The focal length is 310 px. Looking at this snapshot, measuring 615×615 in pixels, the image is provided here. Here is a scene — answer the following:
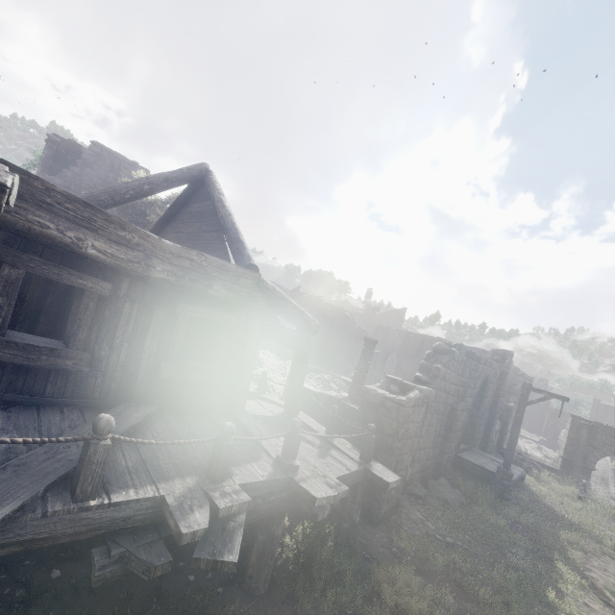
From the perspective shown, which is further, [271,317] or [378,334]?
[378,334]

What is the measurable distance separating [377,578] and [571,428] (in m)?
30.4

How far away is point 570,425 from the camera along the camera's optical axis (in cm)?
2677

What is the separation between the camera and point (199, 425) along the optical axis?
5.62 m

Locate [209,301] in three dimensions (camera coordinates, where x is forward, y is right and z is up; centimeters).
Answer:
(614, -197, 12)

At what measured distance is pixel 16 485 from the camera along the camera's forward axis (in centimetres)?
280

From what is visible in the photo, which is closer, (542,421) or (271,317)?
(271,317)

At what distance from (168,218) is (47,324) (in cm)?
526

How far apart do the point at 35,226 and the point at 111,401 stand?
2839 millimetres

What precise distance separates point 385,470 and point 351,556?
191 cm

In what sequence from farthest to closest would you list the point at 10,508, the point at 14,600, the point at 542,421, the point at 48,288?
the point at 542,421, the point at 48,288, the point at 14,600, the point at 10,508

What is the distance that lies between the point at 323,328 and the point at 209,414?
29813 millimetres

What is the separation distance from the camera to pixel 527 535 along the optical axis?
988 cm

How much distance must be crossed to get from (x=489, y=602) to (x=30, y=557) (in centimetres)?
817

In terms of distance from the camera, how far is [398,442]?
26.2 feet

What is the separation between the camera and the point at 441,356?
11.2m

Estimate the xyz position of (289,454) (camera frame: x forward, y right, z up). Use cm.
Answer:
(516, -30, -246)

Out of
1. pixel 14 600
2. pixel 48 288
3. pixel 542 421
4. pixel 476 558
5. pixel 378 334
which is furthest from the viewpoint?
pixel 542 421

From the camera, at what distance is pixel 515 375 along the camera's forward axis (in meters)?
31.1

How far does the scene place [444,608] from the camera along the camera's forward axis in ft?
19.0

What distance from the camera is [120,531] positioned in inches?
133

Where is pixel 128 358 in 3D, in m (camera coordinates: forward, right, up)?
(5.21, -3.03, -0.87)
